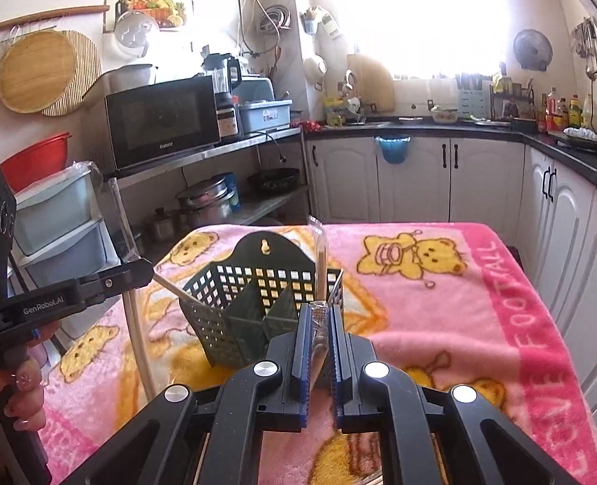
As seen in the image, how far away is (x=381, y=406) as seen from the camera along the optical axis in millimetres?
65

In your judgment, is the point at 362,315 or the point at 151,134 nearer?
the point at 362,315

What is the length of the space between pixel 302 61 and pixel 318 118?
0.447m

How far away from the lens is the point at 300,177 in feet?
5.732

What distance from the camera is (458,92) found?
1.500 meters

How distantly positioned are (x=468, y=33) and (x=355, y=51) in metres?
0.881

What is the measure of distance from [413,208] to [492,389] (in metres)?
1.397

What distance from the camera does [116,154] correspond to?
755 mm

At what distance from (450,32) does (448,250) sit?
74.99 inches

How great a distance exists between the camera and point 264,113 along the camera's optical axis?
140.1 centimetres

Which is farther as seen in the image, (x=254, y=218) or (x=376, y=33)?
(x=376, y=33)

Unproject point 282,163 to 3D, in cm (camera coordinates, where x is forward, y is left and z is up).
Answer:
(182.0, 10.7, 51.2)

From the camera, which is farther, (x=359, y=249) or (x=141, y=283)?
(x=359, y=249)

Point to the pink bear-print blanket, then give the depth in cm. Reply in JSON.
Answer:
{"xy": [439, 310], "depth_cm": 37.4}

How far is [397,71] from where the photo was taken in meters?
1.728

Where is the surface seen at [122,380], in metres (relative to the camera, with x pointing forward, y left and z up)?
(0.328, 0.264, -0.202)

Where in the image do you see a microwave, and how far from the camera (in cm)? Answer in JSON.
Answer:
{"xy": [164, 123], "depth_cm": 82.6}

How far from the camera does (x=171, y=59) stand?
3.820 ft

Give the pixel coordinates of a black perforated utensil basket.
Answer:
(271, 305)

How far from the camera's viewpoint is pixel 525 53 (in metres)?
1.087
